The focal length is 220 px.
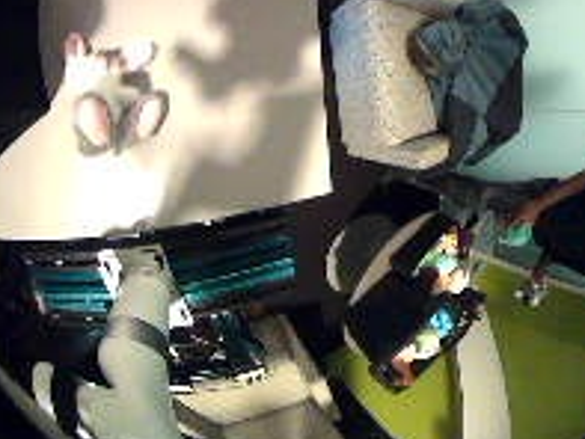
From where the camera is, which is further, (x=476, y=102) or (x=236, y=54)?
(x=476, y=102)

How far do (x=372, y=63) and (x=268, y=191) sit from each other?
2.346ft

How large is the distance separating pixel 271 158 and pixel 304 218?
0.963 metres

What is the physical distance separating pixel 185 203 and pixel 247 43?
0.263 meters

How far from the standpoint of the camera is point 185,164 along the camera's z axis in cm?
31.0

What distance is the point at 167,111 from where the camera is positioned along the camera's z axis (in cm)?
27.1

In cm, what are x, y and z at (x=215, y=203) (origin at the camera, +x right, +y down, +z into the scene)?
(-12.0, -2.1, 34.6)

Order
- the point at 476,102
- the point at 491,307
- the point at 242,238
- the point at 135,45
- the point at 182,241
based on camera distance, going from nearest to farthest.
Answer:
the point at 135,45 < the point at 182,241 < the point at 242,238 < the point at 476,102 < the point at 491,307

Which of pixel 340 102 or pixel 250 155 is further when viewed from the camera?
pixel 340 102

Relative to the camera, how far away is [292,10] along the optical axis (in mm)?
260

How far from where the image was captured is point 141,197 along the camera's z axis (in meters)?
0.304

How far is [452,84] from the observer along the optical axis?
71.7cm

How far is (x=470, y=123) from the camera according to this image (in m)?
0.710

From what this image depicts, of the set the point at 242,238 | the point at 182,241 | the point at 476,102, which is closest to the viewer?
the point at 182,241

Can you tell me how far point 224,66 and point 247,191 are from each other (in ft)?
0.642

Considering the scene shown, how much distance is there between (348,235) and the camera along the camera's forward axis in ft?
4.701

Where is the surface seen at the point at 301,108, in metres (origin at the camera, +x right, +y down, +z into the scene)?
(0.011, -0.180, 0.335)

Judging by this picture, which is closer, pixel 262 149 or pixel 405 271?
pixel 262 149

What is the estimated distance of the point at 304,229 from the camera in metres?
1.331

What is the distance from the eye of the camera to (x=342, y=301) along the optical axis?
66.86 inches

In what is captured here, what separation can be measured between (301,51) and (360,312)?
95.4 centimetres

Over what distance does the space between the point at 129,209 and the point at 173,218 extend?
0.230 feet

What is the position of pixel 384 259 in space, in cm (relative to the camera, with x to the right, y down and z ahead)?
(39.6, 19.4, 96.5)
